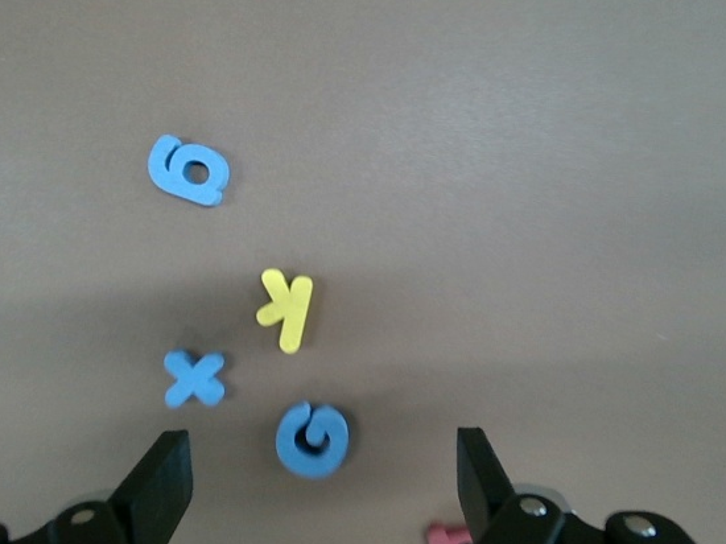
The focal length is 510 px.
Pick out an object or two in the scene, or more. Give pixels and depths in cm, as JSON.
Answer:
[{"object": "blue round letter", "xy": [312, 441], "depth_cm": 22.8}]

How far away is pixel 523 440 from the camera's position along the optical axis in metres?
0.23

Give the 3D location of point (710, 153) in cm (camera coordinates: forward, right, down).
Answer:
(22.2, 15.2, -5.2)

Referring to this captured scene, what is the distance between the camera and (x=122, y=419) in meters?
0.23

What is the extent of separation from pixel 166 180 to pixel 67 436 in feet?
0.42

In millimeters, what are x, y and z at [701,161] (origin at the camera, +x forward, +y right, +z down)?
(223, 148, -48)

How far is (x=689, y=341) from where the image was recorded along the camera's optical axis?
0.23 meters

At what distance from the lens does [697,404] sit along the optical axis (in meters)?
0.23

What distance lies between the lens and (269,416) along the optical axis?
0.762ft

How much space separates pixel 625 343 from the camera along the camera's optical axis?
0.23 meters

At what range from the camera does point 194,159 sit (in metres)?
0.21

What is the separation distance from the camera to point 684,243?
226 millimetres

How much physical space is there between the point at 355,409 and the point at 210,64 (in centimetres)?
16.5

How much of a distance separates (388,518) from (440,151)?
0.552ft

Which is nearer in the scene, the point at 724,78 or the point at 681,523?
the point at 724,78

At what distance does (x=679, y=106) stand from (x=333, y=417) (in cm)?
20.3

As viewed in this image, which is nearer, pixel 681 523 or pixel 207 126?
pixel 207 126
